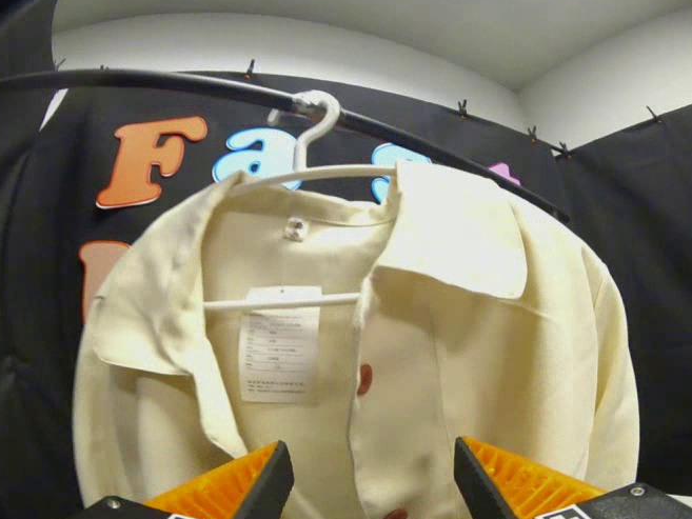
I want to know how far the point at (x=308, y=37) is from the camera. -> Somewhere near 66.8 in.
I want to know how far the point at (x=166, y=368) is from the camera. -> Somewhere near 7.4 in.
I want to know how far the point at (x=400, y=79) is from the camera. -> Somewhere near 71.9 in.
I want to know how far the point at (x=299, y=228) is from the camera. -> Somewhere near 10.2 in.
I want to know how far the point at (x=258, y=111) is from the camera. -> Somewhere near 36.8 in.
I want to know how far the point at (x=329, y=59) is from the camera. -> Somewhere near 66.7 in.
